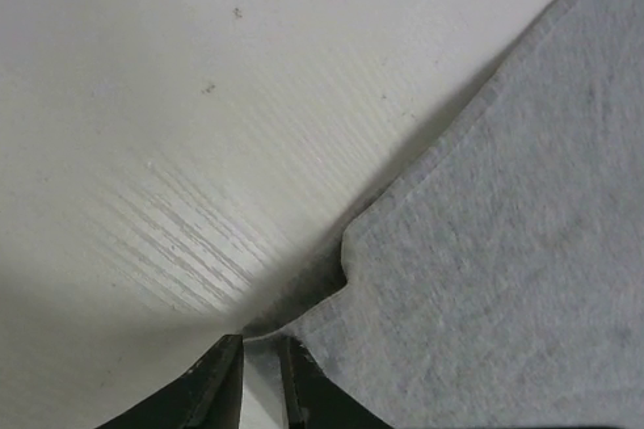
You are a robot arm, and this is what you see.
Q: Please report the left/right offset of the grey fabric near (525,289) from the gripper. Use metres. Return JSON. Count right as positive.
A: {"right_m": 0.119}
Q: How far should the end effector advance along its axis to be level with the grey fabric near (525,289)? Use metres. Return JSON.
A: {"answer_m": 0.065}
